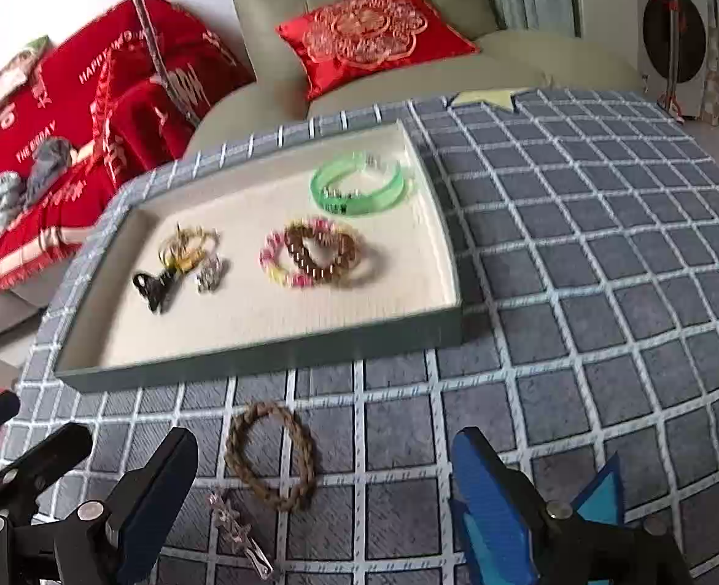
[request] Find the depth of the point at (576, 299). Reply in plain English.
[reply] From where the picture was taken, the point at (576, 299) is about 197 mm away.
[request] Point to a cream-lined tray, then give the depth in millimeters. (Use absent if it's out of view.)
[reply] (272, 354), 194 mm
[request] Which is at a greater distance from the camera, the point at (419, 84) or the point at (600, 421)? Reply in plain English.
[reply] In this photo, of the point at (419, 84) and the point at (600, 421), the more distant one is the point at (419, 84).
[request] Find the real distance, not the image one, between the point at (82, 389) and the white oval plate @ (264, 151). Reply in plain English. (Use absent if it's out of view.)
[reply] absent
